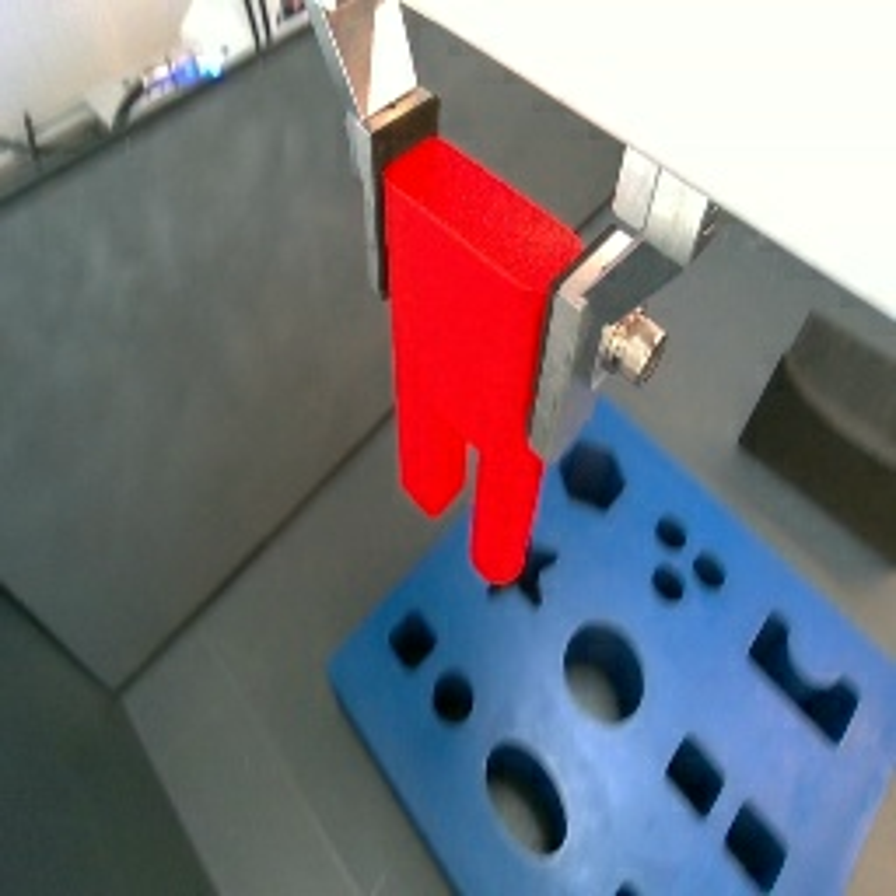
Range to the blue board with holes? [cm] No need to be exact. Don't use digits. twenty-nine centimetres
